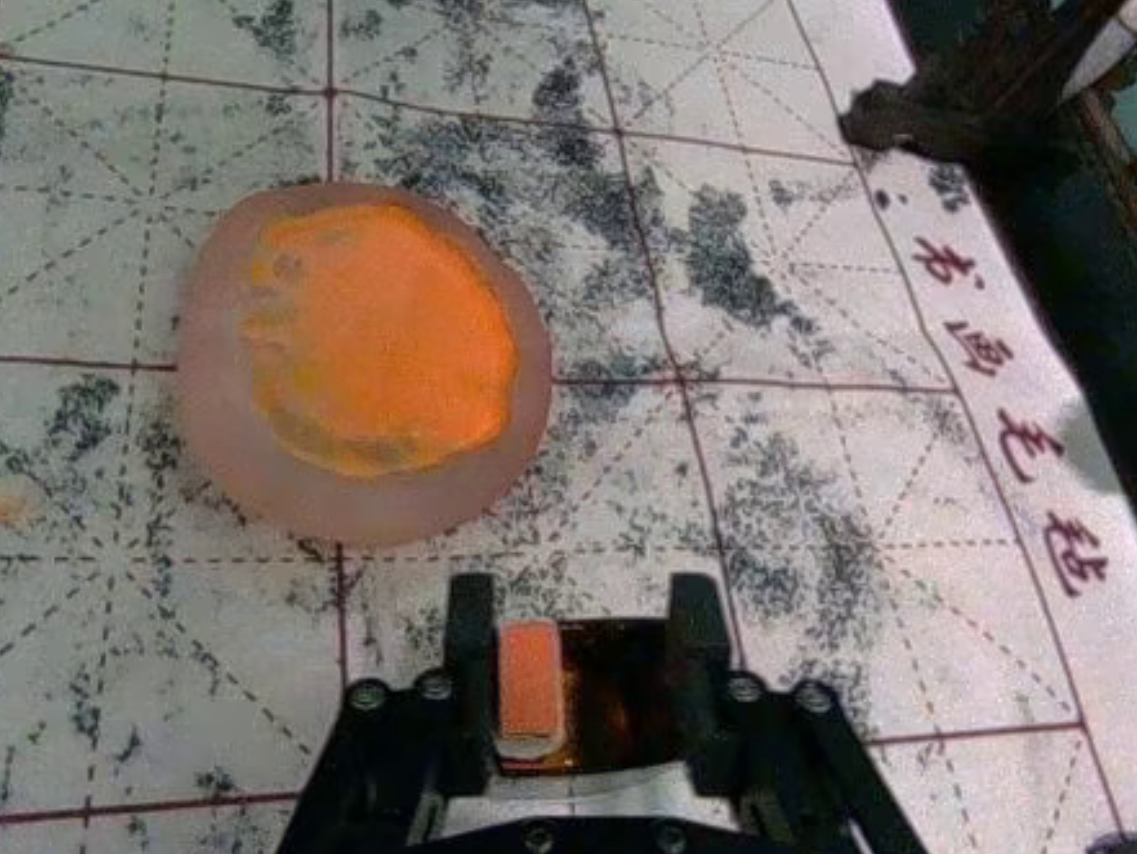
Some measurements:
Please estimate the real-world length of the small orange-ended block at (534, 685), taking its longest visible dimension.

Looks like 1.6 cm.

